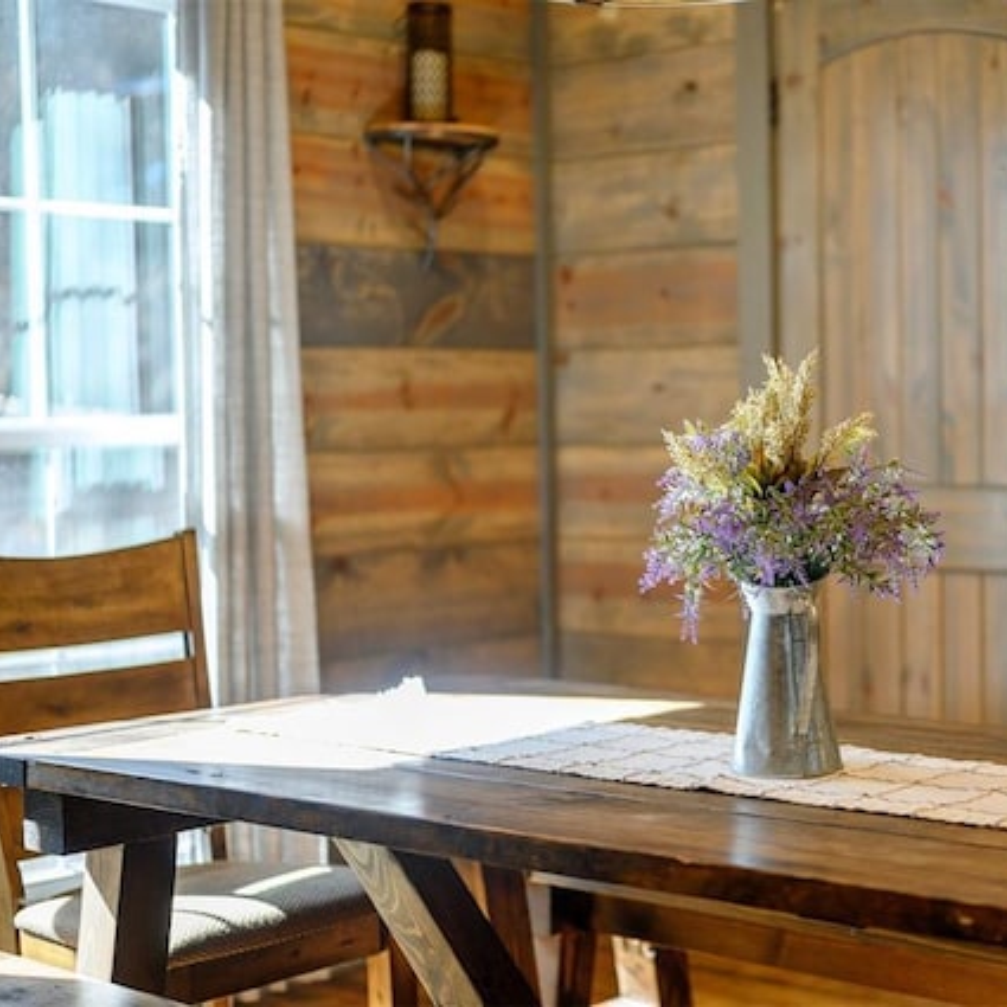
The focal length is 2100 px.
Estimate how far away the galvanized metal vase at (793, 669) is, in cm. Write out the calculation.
Opposite edges: (795, 587), (785, 779)
True span ≈ 23.8 cm
Span in the image = √((795 - 785)² + (779 - 587)²) = 192 px
Distance from the camera = focal length · true span / span in the image = 2100 · 23.8 / 192 = 260.3 cm
